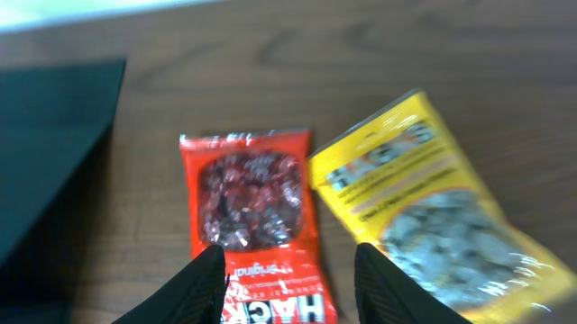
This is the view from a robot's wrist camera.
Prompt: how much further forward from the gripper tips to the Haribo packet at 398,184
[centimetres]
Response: 11.6 cm

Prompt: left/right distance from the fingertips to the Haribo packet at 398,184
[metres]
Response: right: 0.081 m

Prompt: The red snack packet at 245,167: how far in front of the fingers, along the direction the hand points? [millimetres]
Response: 137 mm

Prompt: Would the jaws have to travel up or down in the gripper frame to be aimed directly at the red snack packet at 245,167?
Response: down

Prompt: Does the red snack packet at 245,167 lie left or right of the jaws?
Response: left

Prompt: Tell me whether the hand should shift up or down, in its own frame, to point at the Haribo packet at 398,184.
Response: down

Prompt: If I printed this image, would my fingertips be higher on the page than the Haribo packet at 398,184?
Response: no

